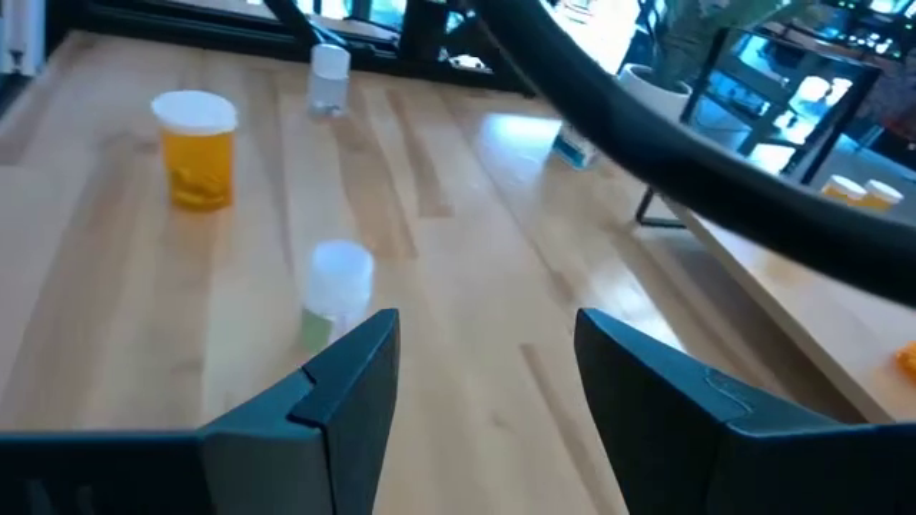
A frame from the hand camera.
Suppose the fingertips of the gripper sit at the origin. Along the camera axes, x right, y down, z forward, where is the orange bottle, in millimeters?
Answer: (-176, -89, 181)
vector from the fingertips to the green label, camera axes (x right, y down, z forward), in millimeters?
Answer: (-84, 17, 132)
